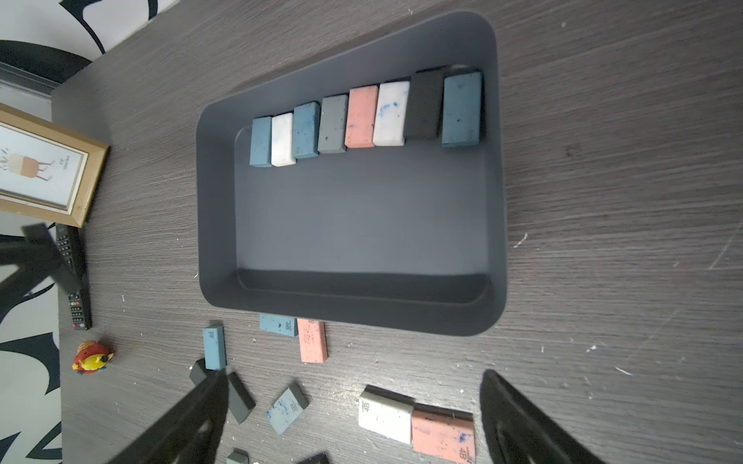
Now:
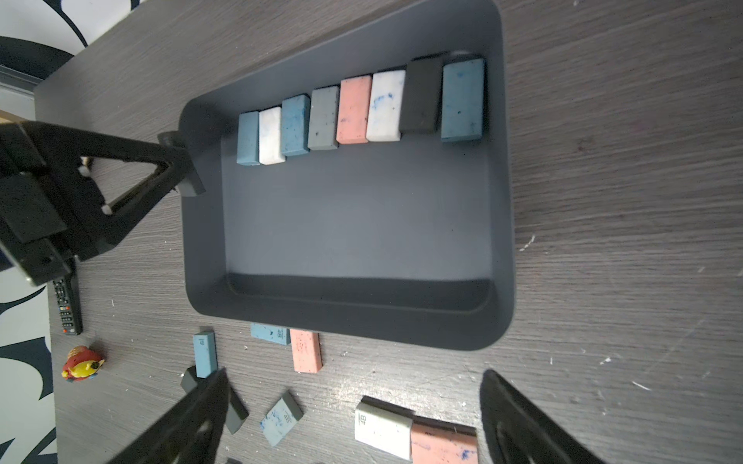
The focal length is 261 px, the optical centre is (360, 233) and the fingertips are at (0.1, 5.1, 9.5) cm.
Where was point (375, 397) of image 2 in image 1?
[378, 385]
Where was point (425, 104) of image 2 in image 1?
[427, 113]
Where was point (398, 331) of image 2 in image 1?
[401, 321]
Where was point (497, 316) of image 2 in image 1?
[492, 307]
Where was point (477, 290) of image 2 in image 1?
[475, 283]
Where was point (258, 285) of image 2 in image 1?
[267, 280]
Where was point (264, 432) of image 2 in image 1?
[271, 421]
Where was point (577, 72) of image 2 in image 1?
[565, 86]
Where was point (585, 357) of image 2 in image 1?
[573, 345]
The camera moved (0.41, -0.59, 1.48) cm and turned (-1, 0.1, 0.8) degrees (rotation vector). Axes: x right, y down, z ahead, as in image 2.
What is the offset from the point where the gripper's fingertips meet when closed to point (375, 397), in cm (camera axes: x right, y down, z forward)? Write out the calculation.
Match in image 1: (378, 385)
Lens distortion: small
Without the rotation = (378, 385) rotated by (1, -0.1, -0.8) degrees = (379, 379)
Parallax in y = 379 − 397 = -18 px
Pixels from centre = 379 − 233 = 146 px
Depth = (focal length × move down − pixels from centre × move ahead) ÷ parallax = (261 × (-0.59) − 146 × 1.48) ÷ (-18) = (-153.99 − 216.08) ÷ (-18) = -370.07 ÷ (-18) = 20.6 cm
Right of the camera ≈ 1.2 cm
Down from the camera ≈ 12.1 cm
Offset = (right, down, depth) − fingertips = (1.2, 12.1, 20.6) − (0.1, 5.1, 9.5) = (1.1, 7.0, 11.1) cm
Between the fingers? no
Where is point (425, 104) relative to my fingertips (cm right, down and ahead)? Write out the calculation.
Match in image 1: (427, 113)
Lens distortion: small
Without the rotation = (427, 113) rotated by (1, -0.1, -0.8) degrees = (425, 107)
Parallax in y = 107 − 104 = 3 px, too small to triangulate
Depth ≈ 17.7 cm
Right of the camera ≈ 4.4 cm
Down from the camera ≈ -8.1 cm
Offset = (right, down, depth) − fingertips = (4.4, -8.1, 17.7) − (0.1, 5.1, 9.5) = (4.3, -13.2, 8.2) cm
Between the fingers? no
